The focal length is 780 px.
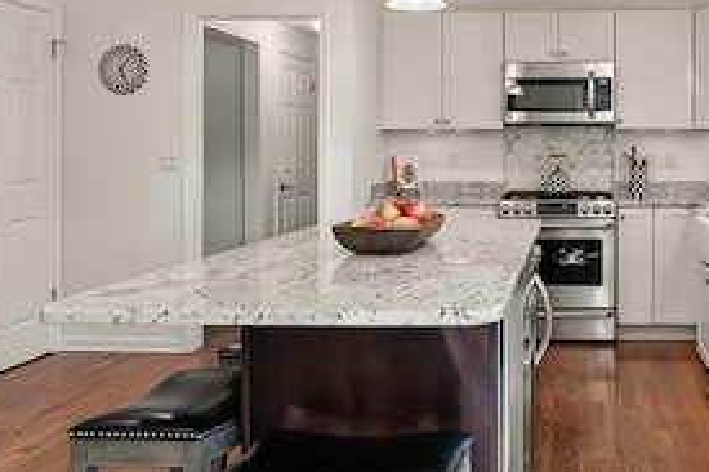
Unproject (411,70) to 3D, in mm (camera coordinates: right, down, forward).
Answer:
(398, -1134, 5319)

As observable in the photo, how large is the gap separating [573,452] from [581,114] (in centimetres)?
249

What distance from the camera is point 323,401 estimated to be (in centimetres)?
196

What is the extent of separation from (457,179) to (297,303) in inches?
160

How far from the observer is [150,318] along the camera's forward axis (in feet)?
5.37

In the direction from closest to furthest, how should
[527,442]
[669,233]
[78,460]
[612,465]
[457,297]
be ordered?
[457,297]
[78,460]
[527,442]
[612,465]
[669,233]

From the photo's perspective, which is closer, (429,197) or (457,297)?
(457,297)

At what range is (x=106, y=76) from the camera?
17.0ft

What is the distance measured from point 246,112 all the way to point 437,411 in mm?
4618

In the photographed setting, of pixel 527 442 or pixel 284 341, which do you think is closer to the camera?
pixel 284 341

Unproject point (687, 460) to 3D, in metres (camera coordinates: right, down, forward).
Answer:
(1.32, 0.90, 3.02)

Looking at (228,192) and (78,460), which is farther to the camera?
(228,192)

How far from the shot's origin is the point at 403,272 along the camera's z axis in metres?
2.02

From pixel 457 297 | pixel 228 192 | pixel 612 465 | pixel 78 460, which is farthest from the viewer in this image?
pixel 228 192

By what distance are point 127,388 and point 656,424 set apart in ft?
8.78

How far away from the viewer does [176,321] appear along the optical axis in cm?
160

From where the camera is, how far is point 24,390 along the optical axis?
460cm

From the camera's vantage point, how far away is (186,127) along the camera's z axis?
199 inches

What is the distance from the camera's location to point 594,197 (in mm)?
4949

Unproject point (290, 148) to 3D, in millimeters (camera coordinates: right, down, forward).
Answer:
(-481, -740, 6662)

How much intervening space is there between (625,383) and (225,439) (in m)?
2.72

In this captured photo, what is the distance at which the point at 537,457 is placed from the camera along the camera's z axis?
10.4ft

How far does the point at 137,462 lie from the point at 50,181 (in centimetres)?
364
